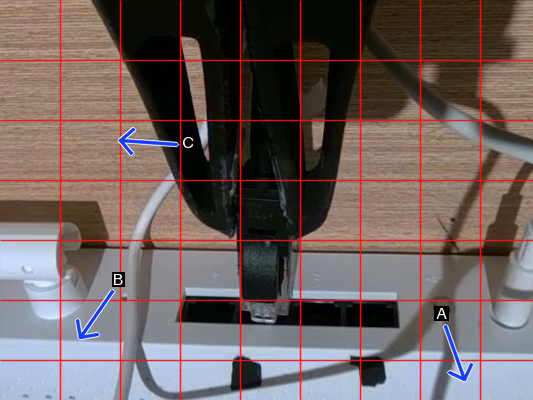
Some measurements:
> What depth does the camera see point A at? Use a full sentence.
In camera coordinates, point A has a depth of 5.9 inches.
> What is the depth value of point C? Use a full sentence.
From the lens, point C is about 6.2 inches away.
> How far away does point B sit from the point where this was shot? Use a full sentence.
Point B lies at roughly 6.1 inches from the camera.
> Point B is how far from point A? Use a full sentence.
The distance separating point A and point B is roughly 3.9 inches.
